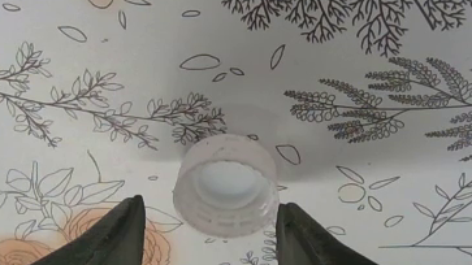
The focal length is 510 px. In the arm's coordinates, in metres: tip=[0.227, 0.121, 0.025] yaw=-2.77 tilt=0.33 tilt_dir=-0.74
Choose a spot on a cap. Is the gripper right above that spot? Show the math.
Cap: at (225, 183)
Going straight down, the gripper lands at: (211, 197)
Gap right in the image: about 0.004 m
Gap up in the image: about 0.005 m
Image right, in the arm's axes = (cos(yaw), sin(yaw)) = (cos(-2.77), sin(-2.77)) = (-0.932, -0.363)
Image up, in the arm's axes = (-sin(yaw), cos(yaw)) = (0.363, -0.932)
Move = gap right * image right + gap up * image up = 0.004 * (-0.932, -0.363) + 0.005 * (0.363, -0.932) = (-0.002, -0.006) m
Goal = tip + move = (0.227, 0.121) + (-0.002, -0.006) = (0.225, 0.115) m
Length of the move = sqrt((-0.002)^2 + (-0.006)^2) = 0.006 m
Lined up (within 0.02 m)? 0.006 < 0.02, so yes
